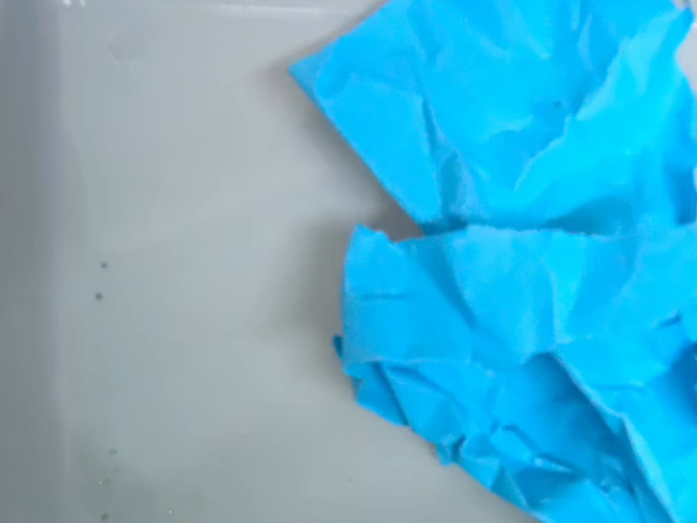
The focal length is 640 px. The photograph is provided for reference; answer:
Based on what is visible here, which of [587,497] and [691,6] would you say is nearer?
[587,497]

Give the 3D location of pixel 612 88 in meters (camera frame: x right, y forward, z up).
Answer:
(0.041, 0.099, 0.024)

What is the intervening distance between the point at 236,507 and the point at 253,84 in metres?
0.065

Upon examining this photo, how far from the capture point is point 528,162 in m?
0.099

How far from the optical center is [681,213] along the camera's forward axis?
0.098m

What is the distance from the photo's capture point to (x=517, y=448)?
0.092 meters

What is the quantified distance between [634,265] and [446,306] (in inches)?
1.05

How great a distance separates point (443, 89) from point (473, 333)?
37 millimetres

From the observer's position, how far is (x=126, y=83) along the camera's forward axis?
0.116 meters

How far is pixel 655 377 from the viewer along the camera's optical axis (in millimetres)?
84

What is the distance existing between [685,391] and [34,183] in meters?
0.102

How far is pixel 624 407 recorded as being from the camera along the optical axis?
3.30 inches

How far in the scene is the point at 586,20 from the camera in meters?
0.103

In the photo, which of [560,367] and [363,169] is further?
[363,169]

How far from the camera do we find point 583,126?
0.323 feet

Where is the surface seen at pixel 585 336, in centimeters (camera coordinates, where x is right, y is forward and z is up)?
(3.3, 8.5, -1.0)

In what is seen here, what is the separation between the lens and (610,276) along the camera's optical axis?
87 millimetres

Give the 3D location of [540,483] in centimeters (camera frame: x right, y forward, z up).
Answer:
(2.8, 8.9, -3.0)

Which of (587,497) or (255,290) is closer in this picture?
(587,497)

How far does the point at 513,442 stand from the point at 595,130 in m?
0.046
